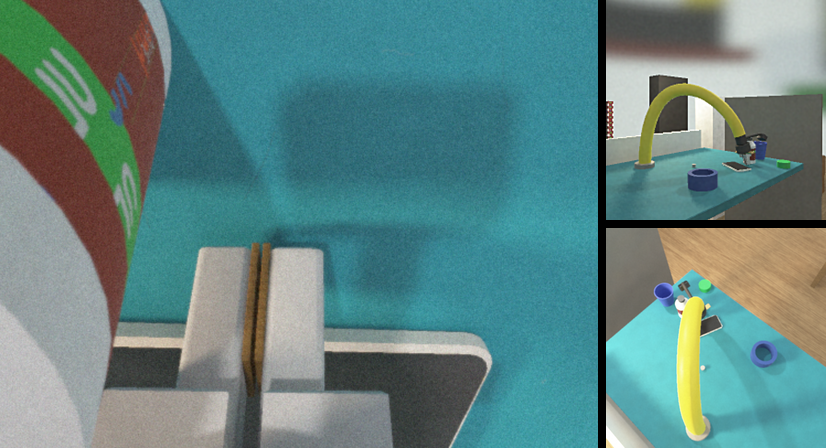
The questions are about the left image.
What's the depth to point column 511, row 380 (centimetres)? 18.6 cm
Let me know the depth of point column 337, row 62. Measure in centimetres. 11.7 cm
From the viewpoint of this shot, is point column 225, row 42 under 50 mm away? no
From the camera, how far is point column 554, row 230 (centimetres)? 15.0 cm
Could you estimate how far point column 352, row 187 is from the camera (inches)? 5.3 in
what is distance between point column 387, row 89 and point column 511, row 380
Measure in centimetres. 11.5 cm
